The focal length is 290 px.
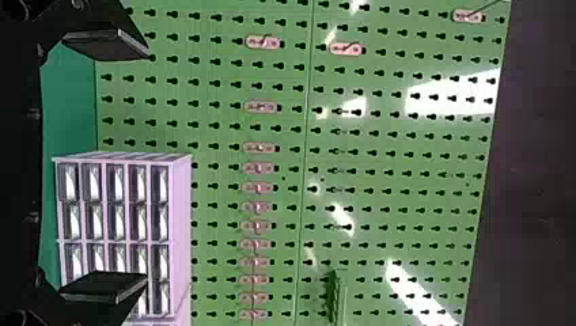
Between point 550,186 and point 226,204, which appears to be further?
point 550,186

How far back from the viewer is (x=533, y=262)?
0.924m

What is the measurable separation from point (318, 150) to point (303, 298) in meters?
0.409

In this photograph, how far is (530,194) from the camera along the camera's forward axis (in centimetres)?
88.1

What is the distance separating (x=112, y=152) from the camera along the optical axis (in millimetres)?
643

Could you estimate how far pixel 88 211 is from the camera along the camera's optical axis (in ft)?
1.866

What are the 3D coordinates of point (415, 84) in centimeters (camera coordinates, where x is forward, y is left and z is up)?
(73.3, -32.0, 20.1)

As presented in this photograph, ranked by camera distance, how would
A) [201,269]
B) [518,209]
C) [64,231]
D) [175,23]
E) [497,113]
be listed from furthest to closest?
[518,209] → [497,113] → [201,269] → [175,23] → [64,231]

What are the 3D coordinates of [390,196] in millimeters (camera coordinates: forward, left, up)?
(771, -271, -82)

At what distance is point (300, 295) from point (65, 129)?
2.221ft

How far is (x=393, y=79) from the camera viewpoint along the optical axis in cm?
72.7

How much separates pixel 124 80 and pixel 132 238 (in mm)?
362

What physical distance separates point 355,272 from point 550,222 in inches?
25.67

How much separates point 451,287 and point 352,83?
2.084 feet

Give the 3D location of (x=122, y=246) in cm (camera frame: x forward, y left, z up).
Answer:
(58.2, 32.8, -16.3)

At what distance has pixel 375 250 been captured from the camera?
0.790 m

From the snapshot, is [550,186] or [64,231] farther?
[550,186]

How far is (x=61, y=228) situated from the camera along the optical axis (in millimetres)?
567

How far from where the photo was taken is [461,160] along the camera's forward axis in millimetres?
772

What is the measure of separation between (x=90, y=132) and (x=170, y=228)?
0.309 metres

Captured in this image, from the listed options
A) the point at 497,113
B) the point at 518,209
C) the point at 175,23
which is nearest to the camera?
the point at 175,23

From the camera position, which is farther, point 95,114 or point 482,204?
point 482,204

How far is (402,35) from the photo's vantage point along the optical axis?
2.343 ft
